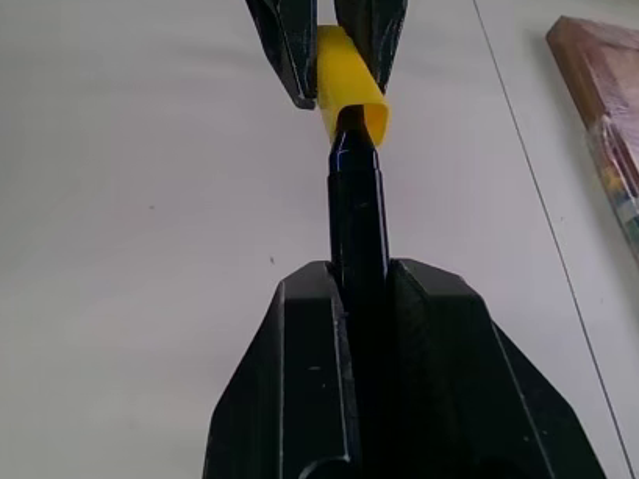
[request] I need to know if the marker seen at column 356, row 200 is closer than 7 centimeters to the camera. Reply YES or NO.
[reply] NO.
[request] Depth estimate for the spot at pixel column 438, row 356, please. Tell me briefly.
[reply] Maybe 6.8 centimeters.
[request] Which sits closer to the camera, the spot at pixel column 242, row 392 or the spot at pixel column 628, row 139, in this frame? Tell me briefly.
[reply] the spot at pixel column 242, row 392
